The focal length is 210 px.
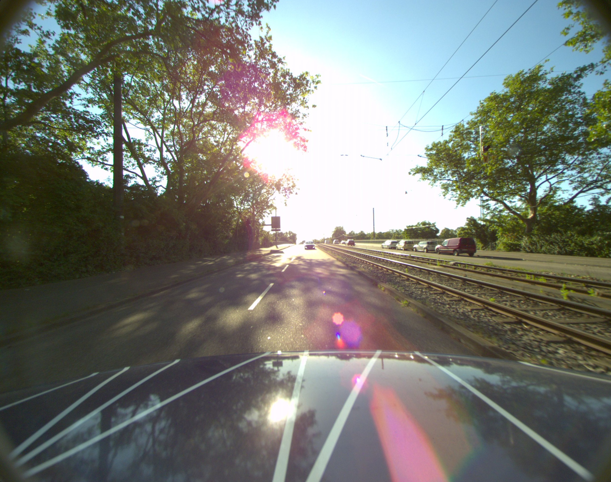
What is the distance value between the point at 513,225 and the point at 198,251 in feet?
103

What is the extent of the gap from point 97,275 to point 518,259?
26.6 metres

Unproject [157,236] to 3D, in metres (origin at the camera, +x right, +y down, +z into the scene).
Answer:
(-9.33, -0.42, 13.39)

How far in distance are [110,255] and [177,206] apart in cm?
689

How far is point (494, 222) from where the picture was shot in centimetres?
2331

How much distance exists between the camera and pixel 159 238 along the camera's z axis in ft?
43.9

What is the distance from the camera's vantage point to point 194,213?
16.4 meters

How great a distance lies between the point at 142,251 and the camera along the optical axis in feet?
39.7

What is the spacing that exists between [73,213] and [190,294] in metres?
5.89

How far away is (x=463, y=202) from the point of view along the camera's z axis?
2287 cm

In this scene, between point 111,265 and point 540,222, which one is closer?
point 111,265

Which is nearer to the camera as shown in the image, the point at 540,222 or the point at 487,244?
the point at 540,222

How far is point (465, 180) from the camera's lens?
1911 cm

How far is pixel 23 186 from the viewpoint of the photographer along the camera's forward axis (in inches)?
278

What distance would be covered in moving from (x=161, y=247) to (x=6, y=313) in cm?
867

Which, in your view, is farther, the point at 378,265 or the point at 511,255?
the point at 511,255

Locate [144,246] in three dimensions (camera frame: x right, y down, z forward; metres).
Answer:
(-9.27, 0.20, 12.25)

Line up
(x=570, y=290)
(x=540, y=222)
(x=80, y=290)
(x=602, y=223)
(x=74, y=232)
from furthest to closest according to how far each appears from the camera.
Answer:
1. (x=540, y=222)
2. (x=602, y=223)
3. (x=74, y=232)
4. (x=80, y=290)
5. (x=570, y=290)

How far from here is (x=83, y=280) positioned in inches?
342

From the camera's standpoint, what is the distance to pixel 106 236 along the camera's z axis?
964 cm

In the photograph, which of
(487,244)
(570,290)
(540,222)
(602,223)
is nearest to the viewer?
(570,290)

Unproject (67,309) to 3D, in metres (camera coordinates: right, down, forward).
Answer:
(-6.02, 1.65, 5.40)

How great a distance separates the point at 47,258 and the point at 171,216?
593 centimetres
